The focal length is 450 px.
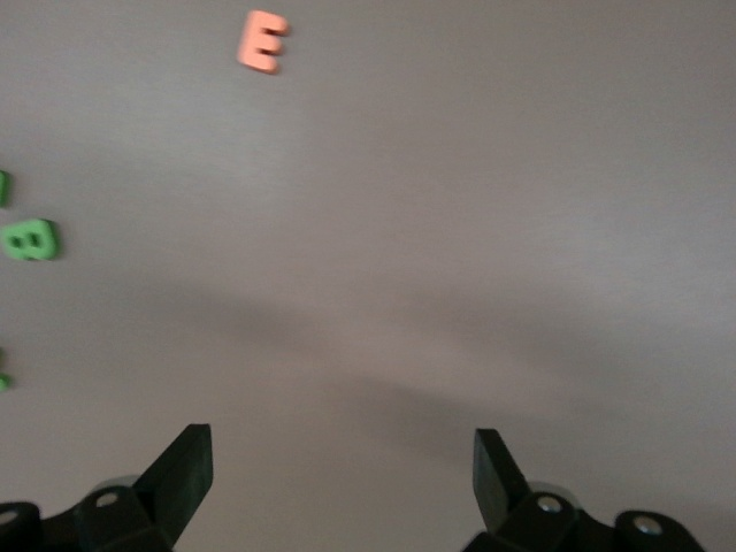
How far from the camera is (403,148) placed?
27.9 centimetres

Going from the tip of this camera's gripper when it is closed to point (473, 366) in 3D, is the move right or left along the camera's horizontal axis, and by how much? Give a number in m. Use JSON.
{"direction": "right", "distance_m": 0.078}

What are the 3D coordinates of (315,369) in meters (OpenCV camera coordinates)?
(-0.038, 0.060, 0.300)

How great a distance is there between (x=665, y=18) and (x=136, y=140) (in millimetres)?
334

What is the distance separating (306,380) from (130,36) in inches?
9.63

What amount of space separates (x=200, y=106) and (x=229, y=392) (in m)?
0.188

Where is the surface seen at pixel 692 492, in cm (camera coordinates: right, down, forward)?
(22.1, 14.6, 30.5)

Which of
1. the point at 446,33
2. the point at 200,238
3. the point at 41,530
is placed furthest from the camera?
the point at 200,238

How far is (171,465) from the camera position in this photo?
12.2 centimetres

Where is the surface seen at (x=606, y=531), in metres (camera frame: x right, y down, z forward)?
(0.054, 0.058, 0.102)

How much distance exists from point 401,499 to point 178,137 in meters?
0.285

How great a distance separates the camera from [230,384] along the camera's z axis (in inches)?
11.91

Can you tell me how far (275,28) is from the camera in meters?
0.266

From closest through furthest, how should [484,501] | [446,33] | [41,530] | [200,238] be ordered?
[41,530] → [484,501] → [446,33] → [200,238]

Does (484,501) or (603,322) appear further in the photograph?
(603,322)

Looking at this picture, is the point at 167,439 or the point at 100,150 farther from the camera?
the point at 167,439

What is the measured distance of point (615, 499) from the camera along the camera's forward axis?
0.307m

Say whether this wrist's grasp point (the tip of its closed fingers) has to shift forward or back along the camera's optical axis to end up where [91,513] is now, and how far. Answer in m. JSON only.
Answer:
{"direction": "back", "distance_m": 0.065}

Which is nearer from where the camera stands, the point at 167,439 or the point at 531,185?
the point at 531,185

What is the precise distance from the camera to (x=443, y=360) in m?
0.297

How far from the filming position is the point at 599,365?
294mm

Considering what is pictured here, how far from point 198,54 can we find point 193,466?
24.7 cm

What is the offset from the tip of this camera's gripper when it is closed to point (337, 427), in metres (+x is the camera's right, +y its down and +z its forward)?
(-0.013, 0.038, 0.140)

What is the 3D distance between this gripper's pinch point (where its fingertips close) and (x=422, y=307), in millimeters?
142

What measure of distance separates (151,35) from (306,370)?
0.767 ft

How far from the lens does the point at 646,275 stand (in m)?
0.286

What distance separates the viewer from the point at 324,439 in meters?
0.306
